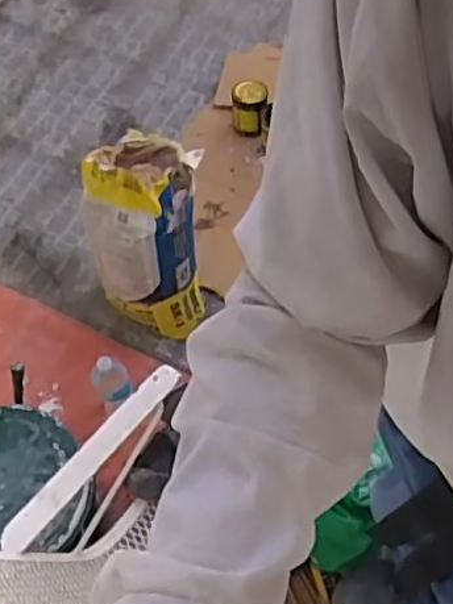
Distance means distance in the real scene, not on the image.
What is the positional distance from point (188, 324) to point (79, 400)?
31.8 cm

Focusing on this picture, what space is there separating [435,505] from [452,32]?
0.499 m

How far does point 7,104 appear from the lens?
2382 millimetres

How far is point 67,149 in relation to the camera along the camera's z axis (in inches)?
86.60

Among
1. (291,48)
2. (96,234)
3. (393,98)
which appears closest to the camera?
(393,98)

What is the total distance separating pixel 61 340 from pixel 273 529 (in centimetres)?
169.9

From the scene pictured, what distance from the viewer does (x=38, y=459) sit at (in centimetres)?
143.0

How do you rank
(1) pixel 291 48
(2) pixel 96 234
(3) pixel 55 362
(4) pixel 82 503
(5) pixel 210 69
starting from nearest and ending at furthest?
(1) pixel 291 48 → (4) pixel 82 503 → (2) pixel 96 234 → (3) pixel 55 362 → (5) pixel 210 69

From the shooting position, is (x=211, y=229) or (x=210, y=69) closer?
(x=211, y=229)

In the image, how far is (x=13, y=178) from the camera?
2.208 metres

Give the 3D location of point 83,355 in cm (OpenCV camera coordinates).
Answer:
(-35.1, 13.3, 190.8)

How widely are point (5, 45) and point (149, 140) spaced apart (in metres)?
1.130

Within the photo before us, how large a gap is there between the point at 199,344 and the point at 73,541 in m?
1.088

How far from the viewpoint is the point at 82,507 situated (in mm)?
1380

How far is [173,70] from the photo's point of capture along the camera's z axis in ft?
7.961

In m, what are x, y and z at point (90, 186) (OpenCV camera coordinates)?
(-0.264, -0.225, 1.510)

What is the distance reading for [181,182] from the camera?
1.588 m

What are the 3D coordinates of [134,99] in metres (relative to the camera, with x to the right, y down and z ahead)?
(-0.279, -0.620, 2.375)

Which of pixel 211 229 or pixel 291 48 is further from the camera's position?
pixel 211 229

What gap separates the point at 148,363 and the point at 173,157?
0.537 metres

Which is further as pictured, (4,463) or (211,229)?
(211,229)

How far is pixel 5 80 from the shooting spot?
2.412 m

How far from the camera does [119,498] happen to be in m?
1.376
